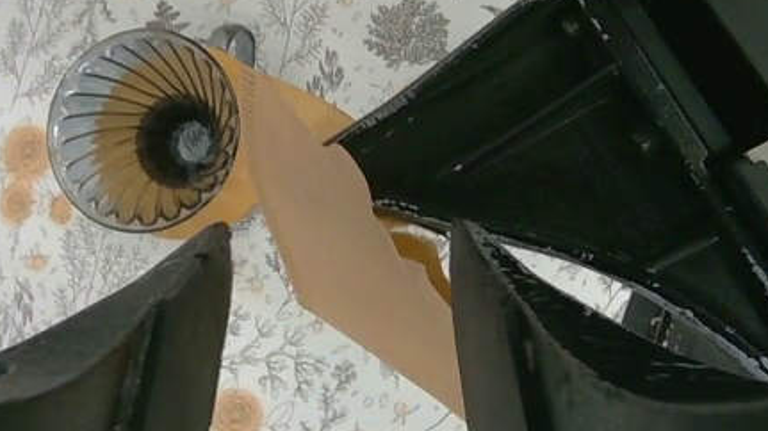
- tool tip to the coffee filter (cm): 3
